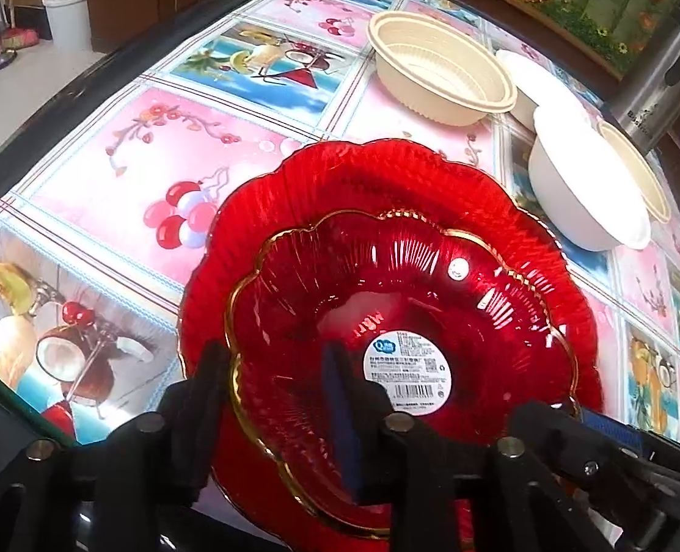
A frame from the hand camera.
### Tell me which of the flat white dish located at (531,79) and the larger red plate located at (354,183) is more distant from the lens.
flat white dish

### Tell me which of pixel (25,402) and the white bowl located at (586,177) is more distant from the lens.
white bowl located at (586,177)

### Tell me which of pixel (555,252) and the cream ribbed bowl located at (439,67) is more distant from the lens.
cream ribbed bowl located at (439,67)

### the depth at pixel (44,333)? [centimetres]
12.9

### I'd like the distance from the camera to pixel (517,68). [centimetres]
36.7

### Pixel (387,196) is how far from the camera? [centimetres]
18.1

